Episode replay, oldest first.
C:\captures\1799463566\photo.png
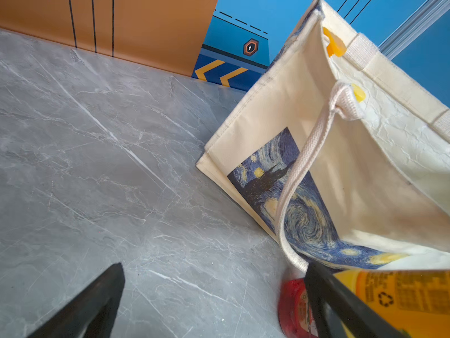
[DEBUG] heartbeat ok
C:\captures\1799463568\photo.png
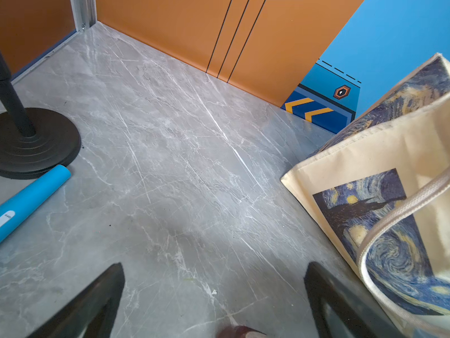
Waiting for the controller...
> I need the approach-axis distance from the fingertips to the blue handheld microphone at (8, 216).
10.3 centimeters
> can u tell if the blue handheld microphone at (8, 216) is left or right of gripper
left
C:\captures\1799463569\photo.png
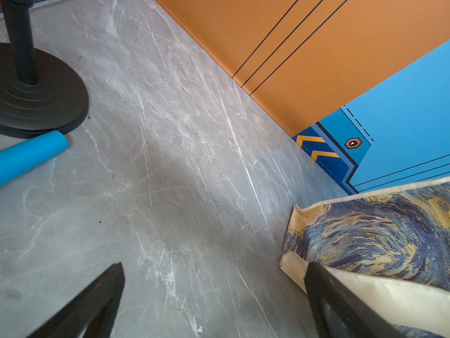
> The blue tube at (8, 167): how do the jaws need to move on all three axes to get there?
left 19.2 centimeters, up 0.8 centimeters, forward 9.3 centimeters
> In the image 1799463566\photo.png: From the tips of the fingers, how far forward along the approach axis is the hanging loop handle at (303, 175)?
10.2 centimeters
